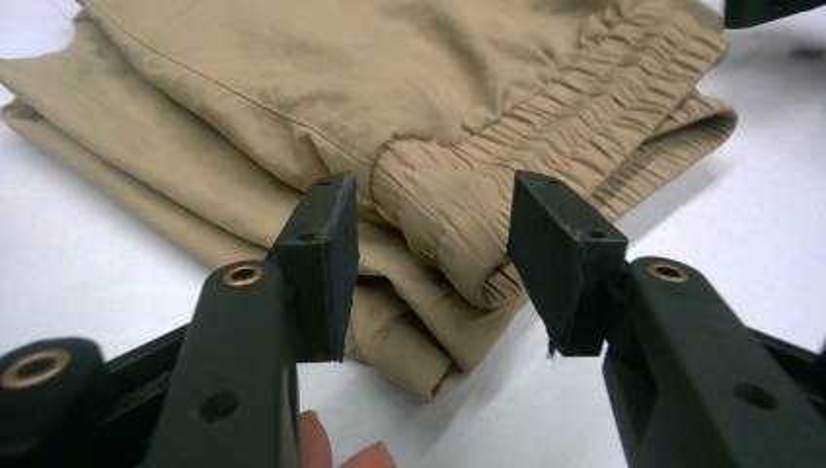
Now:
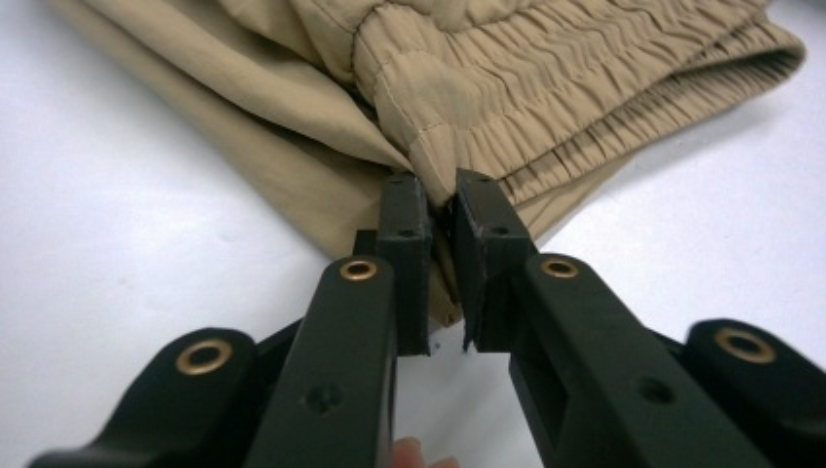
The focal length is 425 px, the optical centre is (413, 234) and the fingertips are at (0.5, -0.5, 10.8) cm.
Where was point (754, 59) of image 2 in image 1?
[699, 124]
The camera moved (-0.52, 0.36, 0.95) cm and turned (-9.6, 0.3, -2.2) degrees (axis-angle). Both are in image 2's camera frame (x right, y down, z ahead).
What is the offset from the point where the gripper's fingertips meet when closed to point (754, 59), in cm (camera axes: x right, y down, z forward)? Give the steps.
Match in image 1: (699, 124)
Lens distortion: small
Without the rotation = (699, 124) rotated by (9.6, -0.3, 2.2) degrees = (718, 56)
Disparity in x = 718 - 754 = -36 px
Pixels from centre = 718 - 413 = 305 px
Depth = (focal length × move right - pixels from centre × move ahead) / disparity = (425 × (-0.52) - 305 × 0.95) / (-36) = (-221 - 289.75) / (-36) = -510.75 / (-36) = 14.2 cm
Right of the camera ≈ 11.6 cm
Down from the camera ≈ -5.9 cm
From the fingertips = (right, down, depth) - fingertips = (11.6, -5.9, 14.2) - (0.5, -0.5, 10.8) = (11.1, -5.4, 3.4) cm
Between the fingers? no
